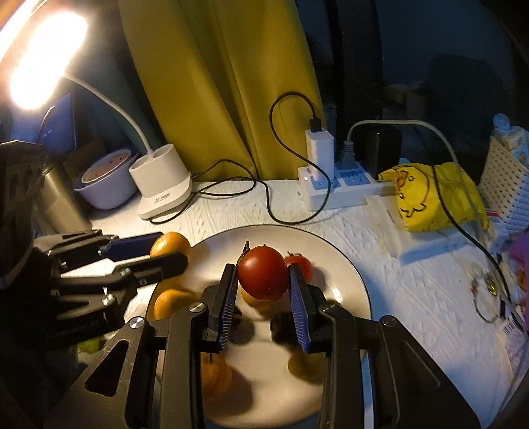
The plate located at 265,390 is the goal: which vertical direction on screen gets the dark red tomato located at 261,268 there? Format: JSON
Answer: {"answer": "down"}
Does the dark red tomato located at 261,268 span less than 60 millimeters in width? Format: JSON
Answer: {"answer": true}
